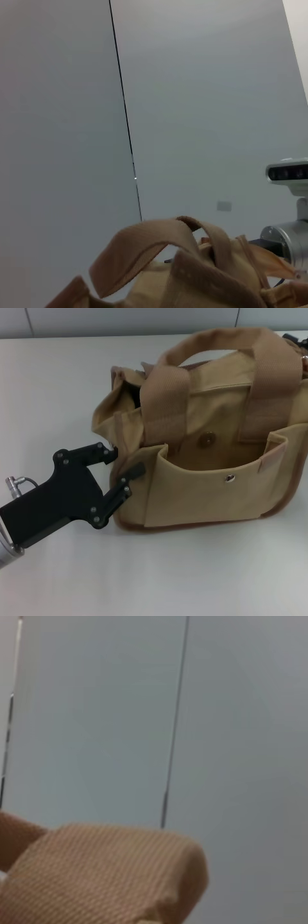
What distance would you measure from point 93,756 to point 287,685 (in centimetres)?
36.0

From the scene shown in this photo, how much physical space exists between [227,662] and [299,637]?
0.095 meters

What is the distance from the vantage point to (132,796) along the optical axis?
29.24 inches

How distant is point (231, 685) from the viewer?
59.7 cm

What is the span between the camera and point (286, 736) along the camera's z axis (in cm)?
54.6

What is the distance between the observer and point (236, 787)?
1.956 feet

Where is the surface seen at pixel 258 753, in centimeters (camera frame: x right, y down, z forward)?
(11.8, -1.8, 57.3)

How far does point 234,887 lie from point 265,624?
303mm

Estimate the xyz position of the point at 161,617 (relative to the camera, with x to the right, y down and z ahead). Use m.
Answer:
(0.011, -0.214, 0.711)

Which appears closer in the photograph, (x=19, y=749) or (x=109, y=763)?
(x=109, y=763)

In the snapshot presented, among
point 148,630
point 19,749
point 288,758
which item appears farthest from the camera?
point 19,749

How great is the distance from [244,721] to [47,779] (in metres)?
0.416

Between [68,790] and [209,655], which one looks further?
[68,790]

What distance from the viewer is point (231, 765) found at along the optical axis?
60.2 cm

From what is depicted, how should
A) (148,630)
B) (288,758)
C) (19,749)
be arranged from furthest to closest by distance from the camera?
(19,749)
(148,630)
(288,758)

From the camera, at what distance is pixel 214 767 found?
0.620m

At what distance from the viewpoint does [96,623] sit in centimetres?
79.8

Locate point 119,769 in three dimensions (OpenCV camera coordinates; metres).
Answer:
(-0.051, -0.001, 0.761)

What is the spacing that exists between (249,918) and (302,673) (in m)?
0.280

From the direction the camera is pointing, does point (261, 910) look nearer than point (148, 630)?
Yes

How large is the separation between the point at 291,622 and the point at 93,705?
1.182ft

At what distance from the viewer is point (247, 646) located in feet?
1.899

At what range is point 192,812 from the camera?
64.5cm
